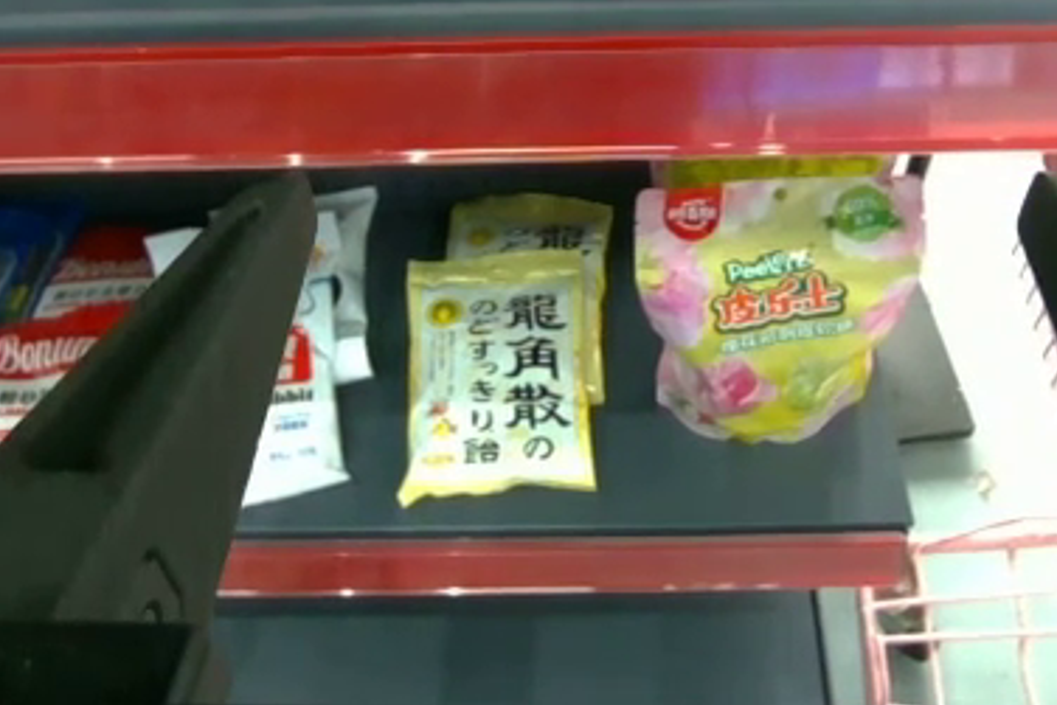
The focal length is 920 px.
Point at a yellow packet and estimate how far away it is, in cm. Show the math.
Pixel: (498, 417)
Edges: (484, 259), (497, 489)
Apparent size = √((497 - 484)² + (489 - 259)²) = 230 px
True size ≈ 18.7 cm
Distance = focal length · true size / apparent size = 920 · 18.7 / 230 = 74.8 cm
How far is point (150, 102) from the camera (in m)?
0.29
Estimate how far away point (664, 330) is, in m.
0.62
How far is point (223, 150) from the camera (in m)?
0.30
